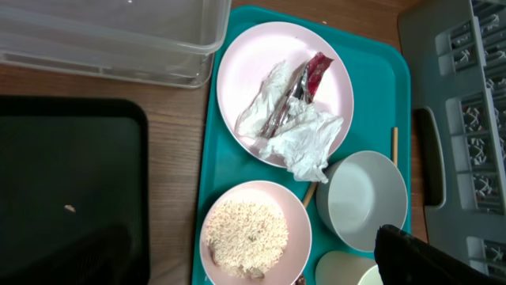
How far forward is the white bowl at (362, 196), measured from the fingertips along where the gripper points?
Answer:
214 millimeters
How far the fingers are from the thin wooden chopstick at (394, 130)?
Answer:
366 millimeters
Which direction and how far sideways to align the fingertips with the white bowl at (362, 196)?
Answer:
right by 150 millimeters
